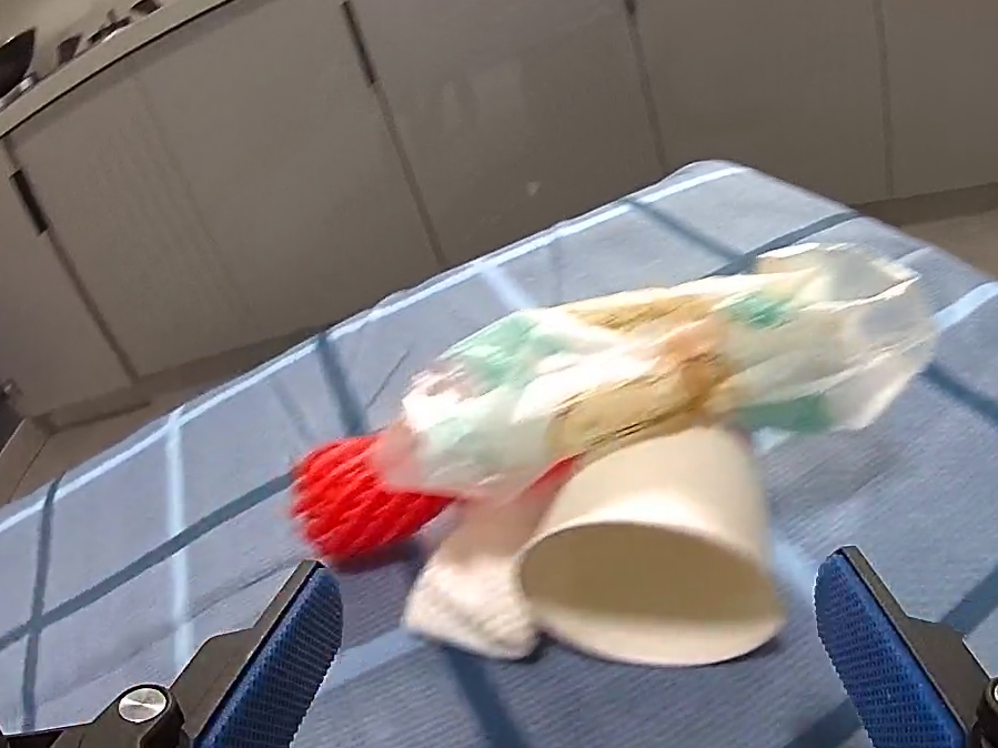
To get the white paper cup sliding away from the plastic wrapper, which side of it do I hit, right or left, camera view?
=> right
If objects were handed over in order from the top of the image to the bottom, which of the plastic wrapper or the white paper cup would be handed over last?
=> the white paper cup
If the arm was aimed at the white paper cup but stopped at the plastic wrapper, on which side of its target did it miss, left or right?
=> right
